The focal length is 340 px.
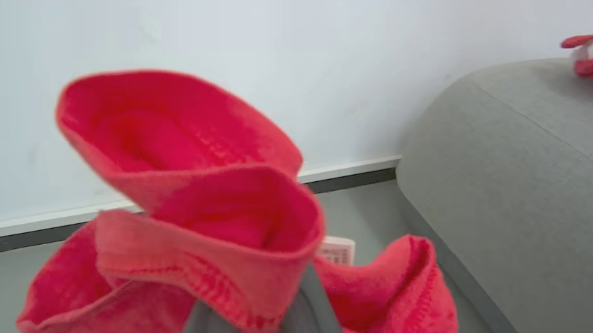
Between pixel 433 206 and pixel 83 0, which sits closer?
pixel 83 0

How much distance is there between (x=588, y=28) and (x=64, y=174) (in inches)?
42.01

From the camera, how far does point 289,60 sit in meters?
0.568

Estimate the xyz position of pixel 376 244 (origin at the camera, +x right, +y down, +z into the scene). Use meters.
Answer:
(0.157, 0.156, 0.700)

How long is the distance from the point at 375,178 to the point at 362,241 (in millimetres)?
193

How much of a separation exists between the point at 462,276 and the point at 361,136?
0.320m

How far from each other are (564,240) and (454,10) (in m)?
0.415

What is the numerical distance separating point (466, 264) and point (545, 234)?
0.452 feet

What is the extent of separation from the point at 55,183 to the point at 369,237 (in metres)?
0.596

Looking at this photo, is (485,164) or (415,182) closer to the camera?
(485,164)

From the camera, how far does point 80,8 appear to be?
405mm

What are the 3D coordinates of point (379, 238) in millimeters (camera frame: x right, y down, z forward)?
(165, 147, 712)

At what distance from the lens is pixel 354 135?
28.81 inches

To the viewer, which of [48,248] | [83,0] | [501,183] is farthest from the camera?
[48,248]

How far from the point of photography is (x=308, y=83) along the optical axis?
61.0cm

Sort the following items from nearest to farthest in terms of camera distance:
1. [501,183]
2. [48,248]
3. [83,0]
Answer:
[83,0], [501,183], [48,248]

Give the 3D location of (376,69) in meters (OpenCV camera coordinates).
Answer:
(0.141, -0.174, 0.648)

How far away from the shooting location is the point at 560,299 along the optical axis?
418mm

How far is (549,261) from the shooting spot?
16.85 inches

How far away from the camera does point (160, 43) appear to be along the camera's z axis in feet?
1.546

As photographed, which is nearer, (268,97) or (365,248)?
(268,97)

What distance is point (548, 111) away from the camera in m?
0.467

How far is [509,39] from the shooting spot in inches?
28.55
